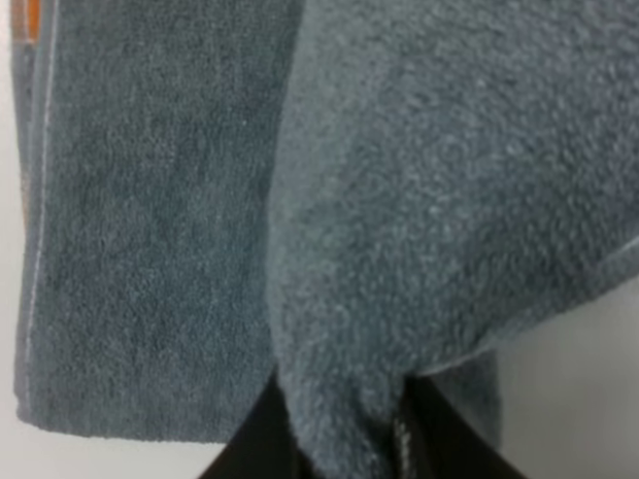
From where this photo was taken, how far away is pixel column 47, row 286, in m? 0.210 m
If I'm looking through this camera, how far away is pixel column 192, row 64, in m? 0.196 m
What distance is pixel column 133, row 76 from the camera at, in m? 0.197 m
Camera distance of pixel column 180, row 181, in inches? 8.0 in
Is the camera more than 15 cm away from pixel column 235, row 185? Yes
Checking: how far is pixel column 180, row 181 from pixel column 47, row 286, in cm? 5.7 cm
